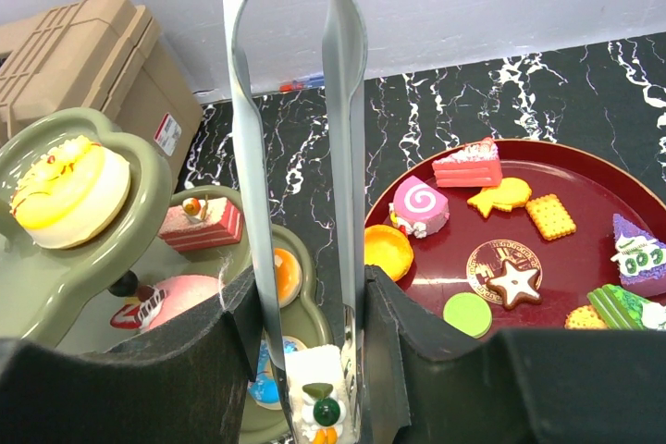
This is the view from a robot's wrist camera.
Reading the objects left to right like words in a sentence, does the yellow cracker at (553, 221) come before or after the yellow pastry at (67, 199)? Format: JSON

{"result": "after"}

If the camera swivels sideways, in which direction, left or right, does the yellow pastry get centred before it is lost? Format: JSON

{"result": "left"}

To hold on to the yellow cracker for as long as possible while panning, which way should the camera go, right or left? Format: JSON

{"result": "right"}

